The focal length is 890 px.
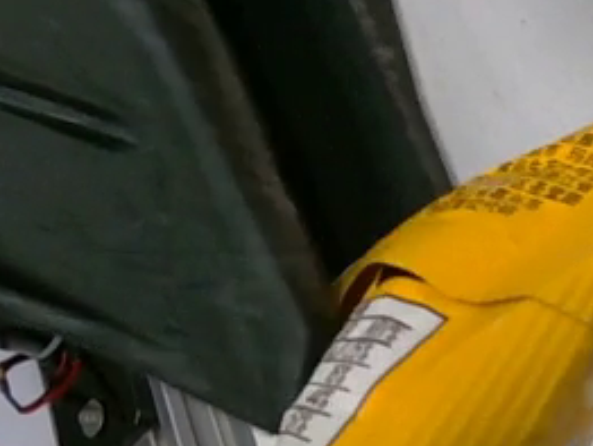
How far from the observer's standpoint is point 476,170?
0.339 m

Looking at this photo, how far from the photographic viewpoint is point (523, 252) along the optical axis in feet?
0.282

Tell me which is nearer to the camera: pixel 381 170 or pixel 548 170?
pixel 548 170

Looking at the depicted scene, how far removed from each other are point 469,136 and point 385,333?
0.270 metres

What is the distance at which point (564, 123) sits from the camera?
314 millimetres

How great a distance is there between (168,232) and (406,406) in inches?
1.29

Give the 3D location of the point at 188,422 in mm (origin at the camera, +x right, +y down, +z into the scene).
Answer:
(-52, 97, 437)

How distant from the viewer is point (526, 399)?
3.20 inches

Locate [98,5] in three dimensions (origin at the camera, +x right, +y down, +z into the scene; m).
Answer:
(-0.021, -0.023, 0.105)

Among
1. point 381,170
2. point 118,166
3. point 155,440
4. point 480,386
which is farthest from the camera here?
point 155,440

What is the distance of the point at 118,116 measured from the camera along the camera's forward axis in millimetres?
103

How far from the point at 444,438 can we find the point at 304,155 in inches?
2.50

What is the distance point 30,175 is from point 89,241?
13 mm

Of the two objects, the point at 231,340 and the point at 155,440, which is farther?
the point at 155,440

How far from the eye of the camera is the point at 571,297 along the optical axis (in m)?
0.081

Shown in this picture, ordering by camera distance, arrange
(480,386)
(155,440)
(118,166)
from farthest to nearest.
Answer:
(155,440)
(118,166)
(480,386)

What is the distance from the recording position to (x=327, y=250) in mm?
132

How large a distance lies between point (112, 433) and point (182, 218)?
40.6 centimetres

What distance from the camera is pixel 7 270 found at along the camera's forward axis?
117 millimetres

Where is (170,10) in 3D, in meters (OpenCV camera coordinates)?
(-0.013, -0.022, 0.104)

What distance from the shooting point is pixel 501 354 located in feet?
0.266

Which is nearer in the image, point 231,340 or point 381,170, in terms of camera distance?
point 231,340
